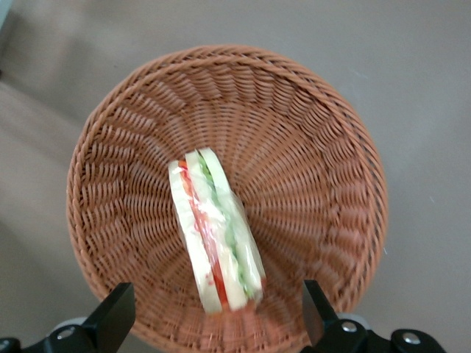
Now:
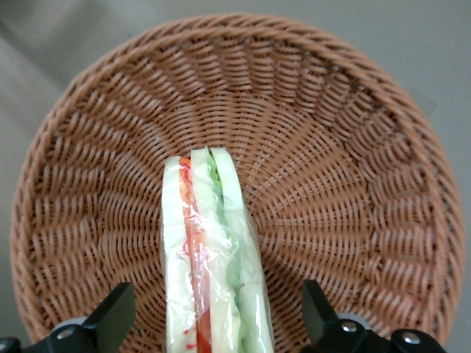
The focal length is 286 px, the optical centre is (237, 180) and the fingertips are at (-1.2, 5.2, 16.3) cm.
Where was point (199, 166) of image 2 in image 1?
[193, 167]
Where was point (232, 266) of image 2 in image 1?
[228, 233]
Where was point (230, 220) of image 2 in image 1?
[222, 202]
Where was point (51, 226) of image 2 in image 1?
[96, 229]
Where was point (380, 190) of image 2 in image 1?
[330, 157]
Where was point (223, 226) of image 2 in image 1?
[218, 208]
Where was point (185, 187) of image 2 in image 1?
[187, 184]
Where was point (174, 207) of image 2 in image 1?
[181, 200]
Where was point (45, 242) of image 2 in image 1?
[95, 240]
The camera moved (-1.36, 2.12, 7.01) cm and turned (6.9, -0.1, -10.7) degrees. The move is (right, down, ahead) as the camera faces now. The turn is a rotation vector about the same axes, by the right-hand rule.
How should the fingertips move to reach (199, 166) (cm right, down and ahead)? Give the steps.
Same point in image 1: (193, 167)
Lens distortion: small
Without the rotation = (193, 167) rotated by (-6.9, 0.1, 10.7) degrees = (193, 193)
Parallax in y = 193 − 166 = 27 px
Pixels from centre = 193 − 180 = 13 px
Depth = (focal length × move down − pixels from centre × move ahead) ÷ parallax = (286 × 2.12 − 13 × 7.01) ÷ 27 = (606.32 − 91.13) ÷ 27 = 515.19 ÷ 27 = 19.1 cm
Right of the camera = (x − centre x) × depth ÷ focal length = (199 − 237) × 19.1 ÷ 286 = -2.5 cm
Down from the camera = (y − centre y) × depth ÷ focal length = (166 − 180) × 19.1 ÷ 286 = -0.9 cm
From the fingertips = (right, down, depth) − fingertips = (-2.5, -0.9, 19.1) − (-1.2, 5.2, 16.3) = (-1.3, -6.1, 2.8) cm
Between the fingers? no
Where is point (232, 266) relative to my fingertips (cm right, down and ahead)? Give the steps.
Same point in image 1: (228, 233)
Lens distortion: small
Without the rotation = (228, 233) rotated by (-6.9, 0.1, 10.7) degrees = (215, 267)
Parallax in x = 215 − 232 = -17 px
Pixels from centre = 215 − 237 = -22 px
Depth = (focal length × move right − pixels from centre × move ahead) ÷ parallax = (286 × (-1.36) − (-22) × 7.01) ÷ (-17) = (-388.96 − (-154.22)) ÷ (-17) = -234.74 ÷ (-17) = 13.8 cm
Right of the camera = (x − centre x) × depth ÷ focal length = (232 − 237) × 13.8 ÷ 286 = -0.2 cm
Down from the camera = (y − centre y) × depth ÷ focal length = (266 − 180) × 13.8 ÷ 286 = 4.1 cm
From the fingertips = (right, down, depth) − fingertips = (-0.2, 4.1, 13.8) − (-1.2, 5.2, 16.3) = (1.0, -1.1, -2.5) cm
Between the fingers? maybe
